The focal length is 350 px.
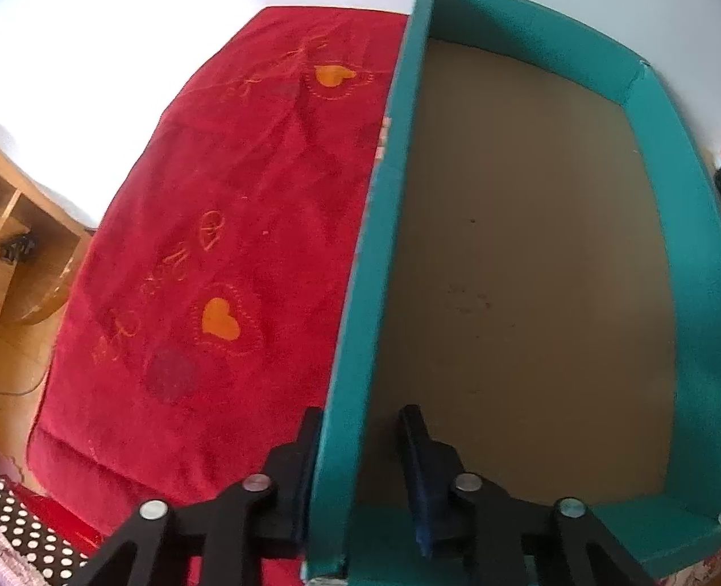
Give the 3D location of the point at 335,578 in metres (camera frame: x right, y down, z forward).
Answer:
(-0.005, 0.070, 0.065)

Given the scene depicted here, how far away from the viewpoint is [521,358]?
0.132 metres

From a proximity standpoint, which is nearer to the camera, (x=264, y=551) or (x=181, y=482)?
(x=264, y=551)

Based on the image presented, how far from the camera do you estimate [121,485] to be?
0.142 metres

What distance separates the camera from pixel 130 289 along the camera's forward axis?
0.575 feet

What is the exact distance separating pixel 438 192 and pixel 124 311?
7.20 inches

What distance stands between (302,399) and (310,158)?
0.451 ft

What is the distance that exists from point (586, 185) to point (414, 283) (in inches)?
4.72

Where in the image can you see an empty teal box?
[705, 263]

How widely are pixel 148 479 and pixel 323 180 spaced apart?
7.58 inches

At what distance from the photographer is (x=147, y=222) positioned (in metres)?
0.189

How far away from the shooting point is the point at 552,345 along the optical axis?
0.134 m

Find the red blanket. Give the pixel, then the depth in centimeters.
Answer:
(216, 218), 18.7 centimeters

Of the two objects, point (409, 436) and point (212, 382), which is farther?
point (212, 382)

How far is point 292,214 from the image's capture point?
7.28 inches

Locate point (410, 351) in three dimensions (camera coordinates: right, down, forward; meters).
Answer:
(0.020, 0.022, 0.133)

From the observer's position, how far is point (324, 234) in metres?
0.182

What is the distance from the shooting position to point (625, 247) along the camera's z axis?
14.7 cm

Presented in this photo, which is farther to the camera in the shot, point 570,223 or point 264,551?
point 570,223
